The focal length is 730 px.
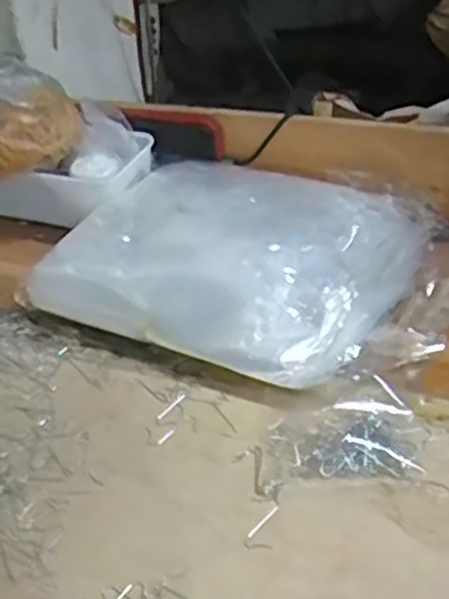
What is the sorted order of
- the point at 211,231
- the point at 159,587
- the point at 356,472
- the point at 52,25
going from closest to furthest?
1. the point at 159,587
2. the point at 356,472
3. the point at 211,231
4. the point at 52,25

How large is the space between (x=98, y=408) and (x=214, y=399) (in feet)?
0.265

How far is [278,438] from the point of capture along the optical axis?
47.0cm

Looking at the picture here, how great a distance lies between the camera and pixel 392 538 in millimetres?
409

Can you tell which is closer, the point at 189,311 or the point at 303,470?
the point at 303,470

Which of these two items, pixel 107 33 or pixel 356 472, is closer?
pixel 356 472

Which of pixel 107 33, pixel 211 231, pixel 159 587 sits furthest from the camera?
pixel 107 33

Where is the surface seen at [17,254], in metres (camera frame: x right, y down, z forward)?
(-0.181, -0.039, 0.648)

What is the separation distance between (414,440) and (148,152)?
35.0 cm

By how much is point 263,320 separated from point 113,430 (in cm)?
12.6

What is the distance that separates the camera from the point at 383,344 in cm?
50.4

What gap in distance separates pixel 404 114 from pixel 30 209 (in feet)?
2.045

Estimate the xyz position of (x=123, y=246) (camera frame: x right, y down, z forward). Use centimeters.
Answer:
(-7.7, -4.0, 56.4)

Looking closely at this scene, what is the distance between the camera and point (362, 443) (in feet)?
1.489

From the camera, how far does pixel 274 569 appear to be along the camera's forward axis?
0.403 m

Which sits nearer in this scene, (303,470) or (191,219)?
(303,470)

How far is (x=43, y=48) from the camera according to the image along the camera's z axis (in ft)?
2.364

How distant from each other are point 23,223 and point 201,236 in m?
0.228

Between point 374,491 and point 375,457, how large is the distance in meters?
0.023

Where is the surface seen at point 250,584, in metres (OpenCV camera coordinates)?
(0.014, 0.158, 0.397)

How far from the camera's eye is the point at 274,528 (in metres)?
0.420

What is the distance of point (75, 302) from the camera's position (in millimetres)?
569

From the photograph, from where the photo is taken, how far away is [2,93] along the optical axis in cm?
60.6
